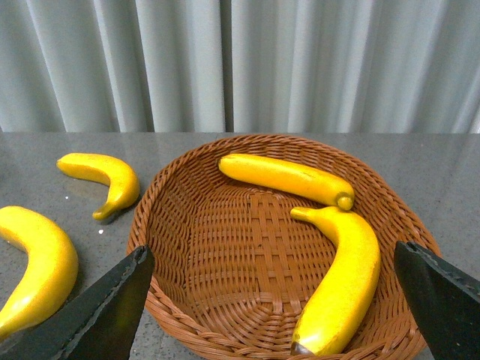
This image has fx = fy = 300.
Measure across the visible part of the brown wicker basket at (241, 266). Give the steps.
Real span ≈ 25.1 cm
Edge pixels: (127, 247), (437, 247)
Span in the image = 437 - 127 = 310 px
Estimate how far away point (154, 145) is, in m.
0.585
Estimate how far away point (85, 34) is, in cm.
58.3
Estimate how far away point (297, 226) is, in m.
0.349
